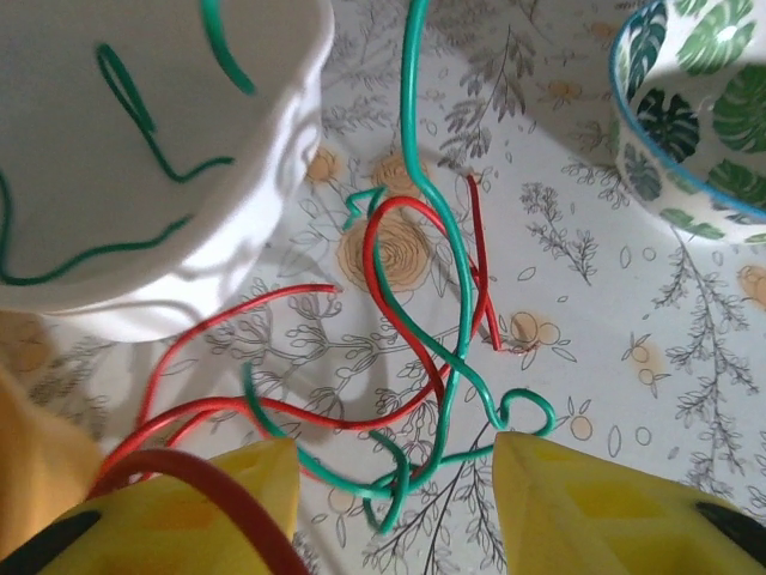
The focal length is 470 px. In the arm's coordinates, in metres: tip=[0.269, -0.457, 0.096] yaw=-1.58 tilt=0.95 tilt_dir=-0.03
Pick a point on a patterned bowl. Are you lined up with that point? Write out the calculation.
Patterned bowl: at (687, 62)
Where the gripper would land if it went straight down: (391, 491)
Offset right in the picture ≈ 0.137 m
Offset up in the picture ≈ 0.174 m
Picture right, in the arm's axes = (cos(yaw), sin(yaw)) = (cos(-1.58), sin(-1.58)) = (-0.009, -1.000)
Picture up, in the arm's axes = (-sin(yaw), cos(yaw)) = (1.000, -0.009)
Move = offset right × picture right + offset up × picture up = 0.137 × (-0.009, -1.000) + 0.174 × (1.000, -0.009) = (0.173, -0.139) m
Goal = tip + move = (0.269, -0.457) + (0.173, -0.139) = (0.442, -0.596) m
Distance to move = √(0.173² + (-0.139)²) = 0.222 m
Lined up (within 0.02 m)? 0.222 ≥ 0.02, so no
